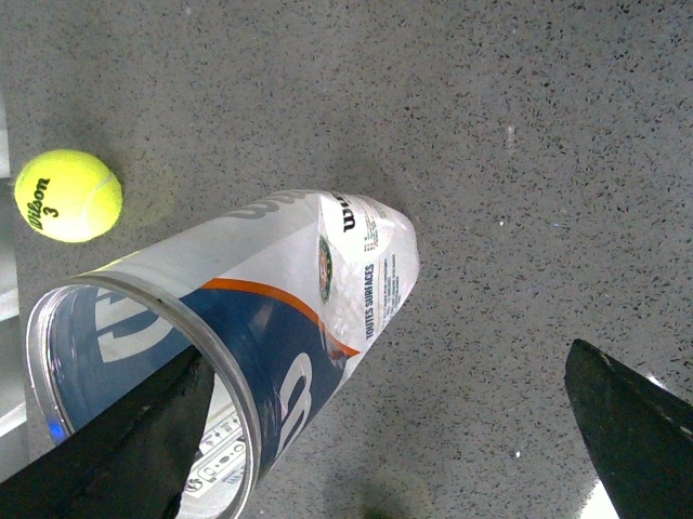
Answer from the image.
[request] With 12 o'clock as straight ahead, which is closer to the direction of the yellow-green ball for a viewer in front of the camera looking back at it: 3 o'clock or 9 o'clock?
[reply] 3 o'clock.
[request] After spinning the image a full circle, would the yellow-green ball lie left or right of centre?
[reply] Left.
